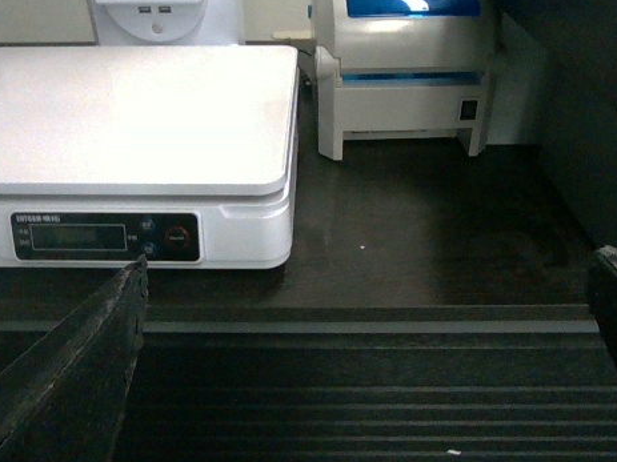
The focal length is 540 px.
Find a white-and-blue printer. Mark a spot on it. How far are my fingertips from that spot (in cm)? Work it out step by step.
Where the fingertips would meet: pixel (358, 278), depth: about 10.1 cm
White-and-blue printer: pixel (401, 57), depth: about 49.8 cm
Ahead = object depth - fingertip depth = 49.8 - 10.1 = 39.7 cm
Right of the fingertips: about 7.6 cm
Down from the fingertips: about -11.4 cm
Straight-line distance = sqrt(ahead^2 + right^2 + down^2) = sqrt(39.7^2 + 7.6^2 + (-11.4)^2) = 42.0 cm
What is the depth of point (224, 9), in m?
0.66
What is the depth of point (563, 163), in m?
0.49
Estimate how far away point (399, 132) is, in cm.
56.6
